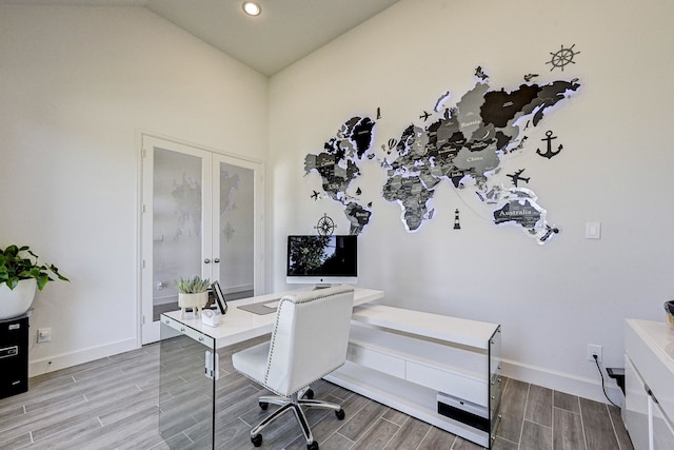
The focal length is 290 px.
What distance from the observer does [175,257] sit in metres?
3.55

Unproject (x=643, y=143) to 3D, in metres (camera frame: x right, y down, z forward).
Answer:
(2.13, -0.56, 2.02)

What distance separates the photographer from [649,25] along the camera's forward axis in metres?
2.02

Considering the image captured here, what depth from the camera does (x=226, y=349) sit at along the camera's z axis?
3.15 m

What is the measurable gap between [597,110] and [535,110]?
39 centimetres

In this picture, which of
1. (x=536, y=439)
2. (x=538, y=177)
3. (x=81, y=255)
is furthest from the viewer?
(x=81, y=255)

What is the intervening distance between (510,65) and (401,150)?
116 centimetres

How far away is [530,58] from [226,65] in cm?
368

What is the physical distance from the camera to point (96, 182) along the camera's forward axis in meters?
2.95

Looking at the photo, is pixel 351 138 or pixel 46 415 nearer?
pixel 46 415

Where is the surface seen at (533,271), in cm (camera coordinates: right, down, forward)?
(161, 38, 240)

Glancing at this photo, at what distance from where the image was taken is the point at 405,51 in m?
3.14

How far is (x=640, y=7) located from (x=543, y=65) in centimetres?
60

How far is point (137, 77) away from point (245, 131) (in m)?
1.42

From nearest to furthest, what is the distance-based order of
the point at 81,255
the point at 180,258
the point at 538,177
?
1. the point at 538,177
2. the point at 81,255
3. the point at 180,258

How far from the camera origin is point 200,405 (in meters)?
1.75

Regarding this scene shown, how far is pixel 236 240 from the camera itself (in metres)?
4.22

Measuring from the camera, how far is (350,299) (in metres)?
1.75

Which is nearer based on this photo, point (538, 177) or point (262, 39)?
point (538, 177)

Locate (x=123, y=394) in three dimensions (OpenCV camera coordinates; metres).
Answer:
(-1.66, 1.32, 2.28)

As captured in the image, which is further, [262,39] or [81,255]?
[262,39]

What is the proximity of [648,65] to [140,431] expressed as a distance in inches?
164

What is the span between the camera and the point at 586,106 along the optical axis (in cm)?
220
